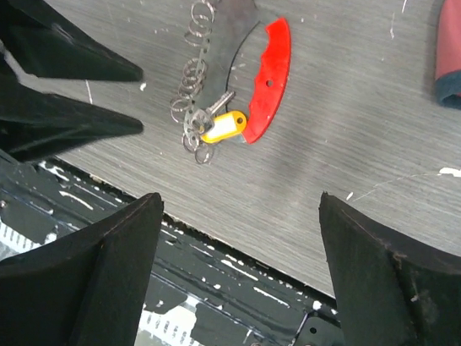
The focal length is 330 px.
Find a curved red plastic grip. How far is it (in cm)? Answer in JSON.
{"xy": [270, 81], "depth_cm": 30.9}
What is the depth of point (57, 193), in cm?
39.0
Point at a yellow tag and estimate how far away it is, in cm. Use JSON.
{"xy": [229, 124], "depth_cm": 31.7}
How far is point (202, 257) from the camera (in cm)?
34.6
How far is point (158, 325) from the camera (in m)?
0.37
